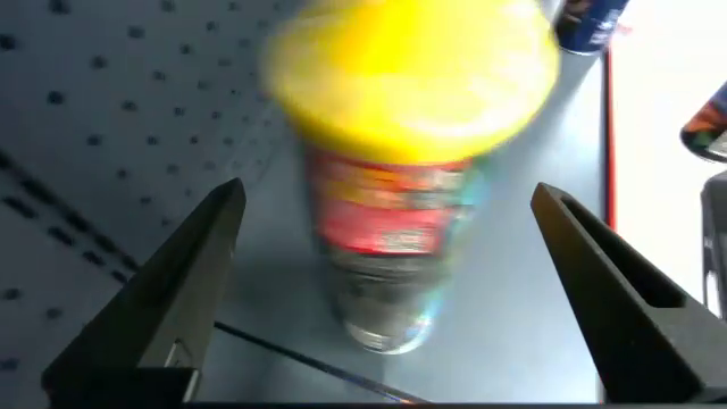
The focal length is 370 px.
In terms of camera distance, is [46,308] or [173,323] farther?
[46,308]

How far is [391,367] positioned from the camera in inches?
9.83

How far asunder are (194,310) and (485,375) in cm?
21.4

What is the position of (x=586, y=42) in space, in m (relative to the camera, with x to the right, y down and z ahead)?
(0.256, -0.195, 0.423)

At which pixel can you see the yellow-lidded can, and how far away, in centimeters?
[398,227], 11.8 centimeters

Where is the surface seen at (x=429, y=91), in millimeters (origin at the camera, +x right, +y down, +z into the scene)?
(16, -29, 88)

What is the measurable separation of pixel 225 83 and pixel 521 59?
237mm

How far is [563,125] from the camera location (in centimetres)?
37.2

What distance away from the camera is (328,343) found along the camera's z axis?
0.260 m

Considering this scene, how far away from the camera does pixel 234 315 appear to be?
0.272 m

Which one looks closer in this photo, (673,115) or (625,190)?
(625,190)

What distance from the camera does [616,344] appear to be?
0.281 ft

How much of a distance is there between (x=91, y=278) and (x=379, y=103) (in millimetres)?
206

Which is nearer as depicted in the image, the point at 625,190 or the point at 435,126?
the point at 435,126

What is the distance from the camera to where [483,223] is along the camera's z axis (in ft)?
1.020

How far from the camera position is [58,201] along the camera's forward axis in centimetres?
18.1

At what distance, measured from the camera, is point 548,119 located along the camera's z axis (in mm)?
378
